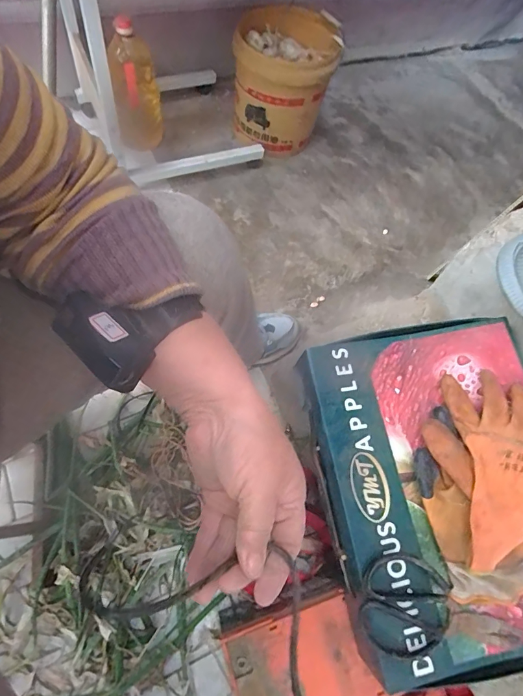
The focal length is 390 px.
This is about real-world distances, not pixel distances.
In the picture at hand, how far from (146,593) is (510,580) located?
505 millimetres

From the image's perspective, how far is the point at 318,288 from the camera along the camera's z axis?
0.909 meters

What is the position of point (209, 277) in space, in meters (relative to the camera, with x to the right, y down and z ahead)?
(-0.048, -0.065, 0.355)

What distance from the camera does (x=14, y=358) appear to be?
0.327 metres

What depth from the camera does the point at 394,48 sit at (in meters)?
1.331

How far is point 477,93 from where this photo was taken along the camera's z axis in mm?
1325

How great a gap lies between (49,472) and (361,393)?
52.7 centimetres

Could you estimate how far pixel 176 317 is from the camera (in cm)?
26.6

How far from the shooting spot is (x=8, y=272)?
0.915ft

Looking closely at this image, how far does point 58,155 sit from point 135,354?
0.455 ft

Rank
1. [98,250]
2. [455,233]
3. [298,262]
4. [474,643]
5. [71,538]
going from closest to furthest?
[98,250] < [474,643] < [71,538] < [298,262] < [455,233]

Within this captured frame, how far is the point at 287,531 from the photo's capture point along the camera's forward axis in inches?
10.67

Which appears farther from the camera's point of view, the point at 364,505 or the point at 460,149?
the point at 460,149

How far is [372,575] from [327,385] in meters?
0.211

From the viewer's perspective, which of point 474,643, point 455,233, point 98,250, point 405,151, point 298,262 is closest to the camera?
point 98,250

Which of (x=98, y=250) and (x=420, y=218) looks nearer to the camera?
(x=98, y=250)

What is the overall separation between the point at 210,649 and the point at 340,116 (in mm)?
1350

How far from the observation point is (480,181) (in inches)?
45.54

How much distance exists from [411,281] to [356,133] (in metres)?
0.540

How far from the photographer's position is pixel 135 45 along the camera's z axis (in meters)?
0.820

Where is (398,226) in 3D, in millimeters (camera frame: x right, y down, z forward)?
(348, -314, 1031)

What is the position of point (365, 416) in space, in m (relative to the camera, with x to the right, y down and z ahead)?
(0.126, 0.083, 0.488)

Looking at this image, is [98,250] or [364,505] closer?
[98,250]
